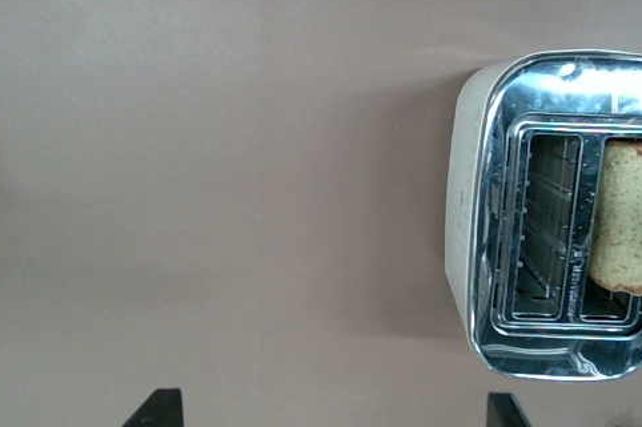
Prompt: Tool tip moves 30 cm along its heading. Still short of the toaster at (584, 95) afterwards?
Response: No.

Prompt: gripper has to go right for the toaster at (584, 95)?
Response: Yes.

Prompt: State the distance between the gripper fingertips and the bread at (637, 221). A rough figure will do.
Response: Distance is 27 cm.

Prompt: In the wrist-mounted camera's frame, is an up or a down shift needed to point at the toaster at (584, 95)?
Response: Shift up, then it points at the toaster at (584, 95).

